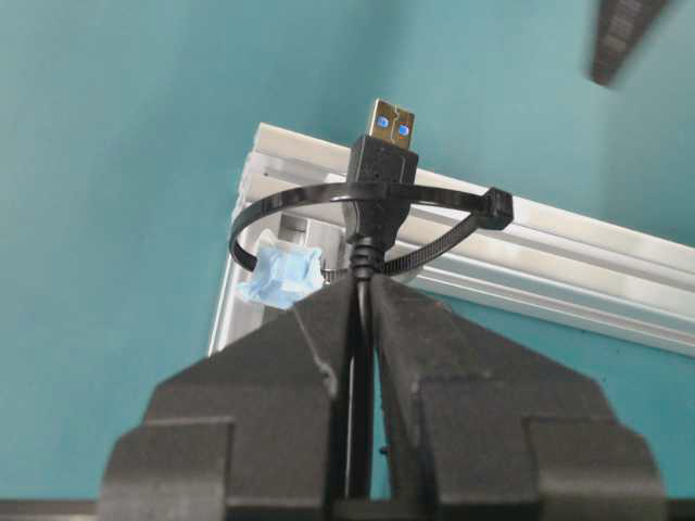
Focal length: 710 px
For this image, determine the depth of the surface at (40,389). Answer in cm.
Around 18.8 cm

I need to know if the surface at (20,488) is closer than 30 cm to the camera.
Yes

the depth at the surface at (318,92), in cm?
Around 25.2 cm

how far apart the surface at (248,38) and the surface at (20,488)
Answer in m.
Around 0.163 m

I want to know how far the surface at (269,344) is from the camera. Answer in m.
Around 0.097 m

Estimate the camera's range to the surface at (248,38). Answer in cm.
Around 25.1 cm

